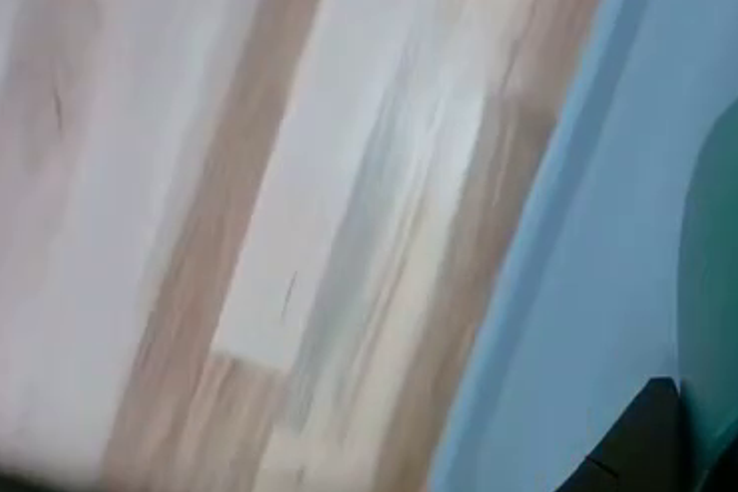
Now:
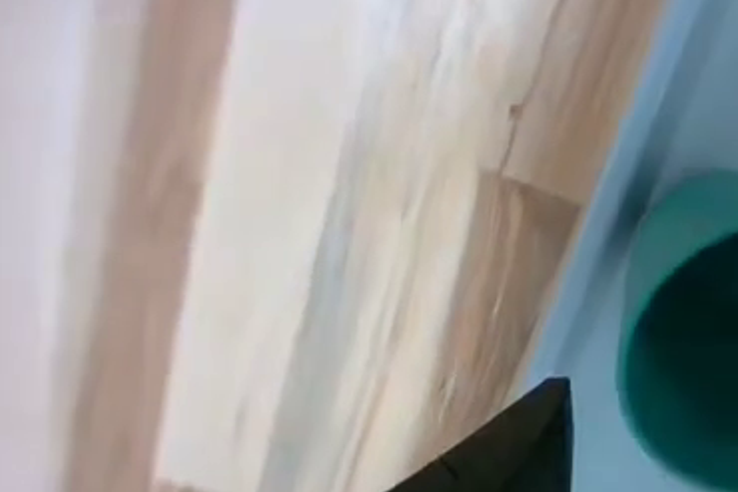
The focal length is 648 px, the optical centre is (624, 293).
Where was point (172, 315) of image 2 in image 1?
[249, 205]
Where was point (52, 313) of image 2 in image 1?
[160, 204]
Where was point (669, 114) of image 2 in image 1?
[617, 46]
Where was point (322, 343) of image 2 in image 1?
[360, 229]
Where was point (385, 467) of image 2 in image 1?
[400, 340]
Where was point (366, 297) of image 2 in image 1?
[397, 191]
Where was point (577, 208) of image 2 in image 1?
[555, 120]
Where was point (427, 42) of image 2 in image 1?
[454, 3]
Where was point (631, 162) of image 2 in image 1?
[591, 74]
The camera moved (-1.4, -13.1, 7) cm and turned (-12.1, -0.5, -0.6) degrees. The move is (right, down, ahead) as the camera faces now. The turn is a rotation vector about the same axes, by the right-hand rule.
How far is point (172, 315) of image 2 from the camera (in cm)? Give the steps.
In image 1: (249, 205)
Lens distortion: small
Corrected for the turn = (249, 205) rotated by (12.1, 0.5, 0.6) degrees = (238, 56)
Disparity in y = 56 - 315 = -259 px
Pixels from centre = 56 - 293 = -237 px
Depth = (focal length * move down - pixels from centre * move ahead) / disparity = (648 * (-13.1) - (-237) * 7) / (-259) = (-8488.8 - (-1659)) / (-259) = -6829.8 / (-259) = 26.4 cm
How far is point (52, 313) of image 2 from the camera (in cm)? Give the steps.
In image 1: (160, 204)
Lens distortion: too large to triangulate
Depth by eye: about 25.9 cm
